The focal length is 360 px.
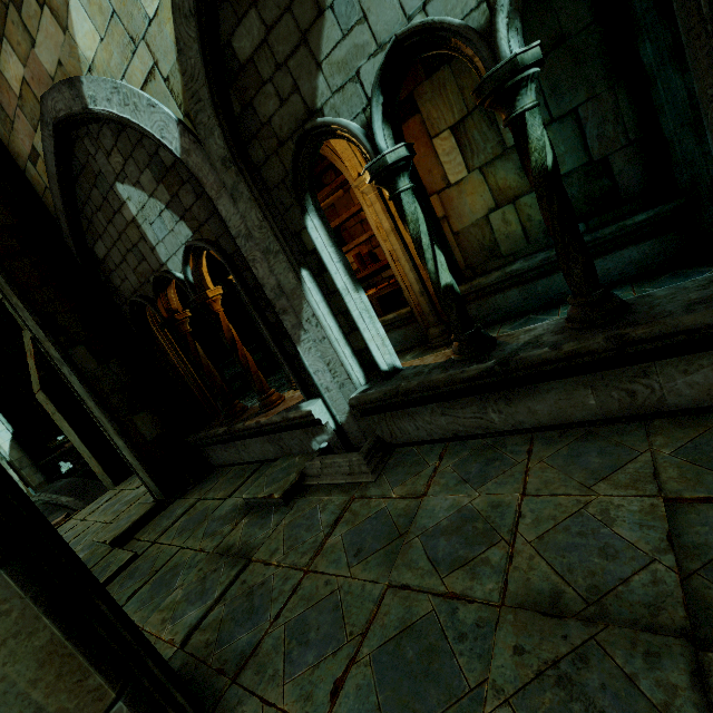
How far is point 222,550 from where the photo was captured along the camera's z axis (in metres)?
3.83

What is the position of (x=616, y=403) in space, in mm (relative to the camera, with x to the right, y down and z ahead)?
(1940, 353, 2658)

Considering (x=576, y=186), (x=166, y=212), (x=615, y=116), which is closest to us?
(x=166, y=212)

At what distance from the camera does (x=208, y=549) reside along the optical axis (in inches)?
156

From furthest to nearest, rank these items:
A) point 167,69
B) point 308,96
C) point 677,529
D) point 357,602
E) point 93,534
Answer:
1. point 93,534
2. point 167,69
3. point 308,96
4. point 357,602
5. point 677,529

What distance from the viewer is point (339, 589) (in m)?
2.59

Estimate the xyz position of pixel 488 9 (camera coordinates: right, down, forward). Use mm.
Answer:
(822, -2162, 2221)

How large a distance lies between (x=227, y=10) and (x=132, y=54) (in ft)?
4.34

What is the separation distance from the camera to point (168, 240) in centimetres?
466

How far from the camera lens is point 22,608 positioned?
1.58 metres

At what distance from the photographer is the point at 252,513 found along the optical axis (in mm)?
4273

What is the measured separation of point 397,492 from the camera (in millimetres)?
3227

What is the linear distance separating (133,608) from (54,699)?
101 inches

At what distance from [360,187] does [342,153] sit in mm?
584

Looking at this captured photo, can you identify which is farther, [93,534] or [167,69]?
[93,534]

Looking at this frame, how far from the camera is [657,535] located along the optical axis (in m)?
1.87

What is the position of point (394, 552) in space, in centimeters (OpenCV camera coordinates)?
(29, 146, 267)

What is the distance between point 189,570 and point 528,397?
3.83m

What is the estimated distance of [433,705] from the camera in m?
1.68

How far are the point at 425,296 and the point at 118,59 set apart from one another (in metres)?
4.99

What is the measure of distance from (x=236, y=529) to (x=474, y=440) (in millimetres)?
2849

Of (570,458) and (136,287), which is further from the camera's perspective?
(136,287)

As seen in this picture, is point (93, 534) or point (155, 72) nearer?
point (155, 72)
